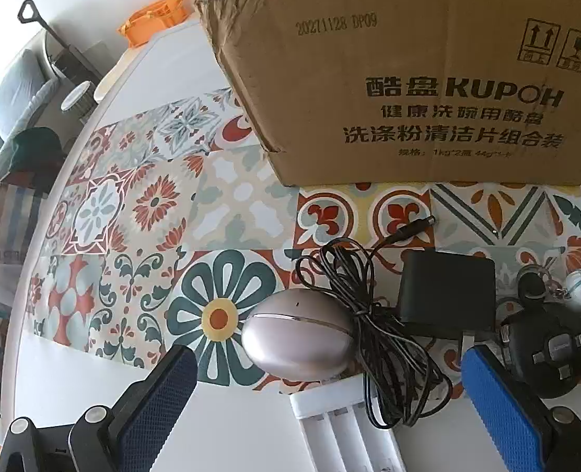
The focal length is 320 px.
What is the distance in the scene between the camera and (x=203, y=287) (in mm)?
217

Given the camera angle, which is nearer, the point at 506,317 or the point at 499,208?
the point at 506,317

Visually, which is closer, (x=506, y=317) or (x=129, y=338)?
(x=506, y=317)

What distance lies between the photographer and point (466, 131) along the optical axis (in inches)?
6.05

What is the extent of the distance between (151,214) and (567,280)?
31.6 cm

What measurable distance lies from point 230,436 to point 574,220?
0.896 ft

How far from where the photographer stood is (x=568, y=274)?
0.15 m

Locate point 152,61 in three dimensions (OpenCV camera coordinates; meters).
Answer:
(-0.238, -0.292, 0.447)

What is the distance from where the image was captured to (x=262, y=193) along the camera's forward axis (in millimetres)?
239

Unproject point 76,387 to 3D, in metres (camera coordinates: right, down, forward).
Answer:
(-0.193, 0.126, 0.213)

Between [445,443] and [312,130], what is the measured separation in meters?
0.19

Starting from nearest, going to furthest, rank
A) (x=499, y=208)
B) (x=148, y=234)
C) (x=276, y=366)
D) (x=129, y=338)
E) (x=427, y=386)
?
(x=427, y=386), (x=276, y=366), (x=499, y=208), (x=129, y=338), (x=148, y=234)

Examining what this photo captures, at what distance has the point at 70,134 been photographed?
1.58 meters

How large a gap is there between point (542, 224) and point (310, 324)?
0.17 m

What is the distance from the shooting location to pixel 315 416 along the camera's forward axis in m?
0.15

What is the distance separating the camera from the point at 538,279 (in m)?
0.15

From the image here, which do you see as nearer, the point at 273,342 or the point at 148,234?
the point at 273,342

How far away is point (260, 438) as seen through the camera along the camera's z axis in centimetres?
16.1

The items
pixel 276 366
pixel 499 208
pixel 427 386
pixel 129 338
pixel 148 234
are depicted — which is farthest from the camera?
pixel 148 234

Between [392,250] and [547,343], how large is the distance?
0.11 metres

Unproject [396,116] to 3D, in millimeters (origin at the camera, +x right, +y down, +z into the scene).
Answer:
(55, -65, 157)

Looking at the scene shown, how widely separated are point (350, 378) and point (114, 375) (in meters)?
0.18

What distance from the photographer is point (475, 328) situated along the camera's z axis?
131 mm
